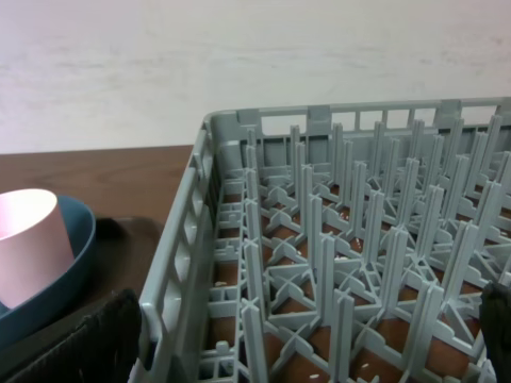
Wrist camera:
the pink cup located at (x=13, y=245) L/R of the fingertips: left
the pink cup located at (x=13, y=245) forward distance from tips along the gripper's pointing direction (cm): 13.5
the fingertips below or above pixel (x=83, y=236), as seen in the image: below
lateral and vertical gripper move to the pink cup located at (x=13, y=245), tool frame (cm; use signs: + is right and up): -21.1, -6.8
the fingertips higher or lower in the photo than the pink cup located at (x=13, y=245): lower
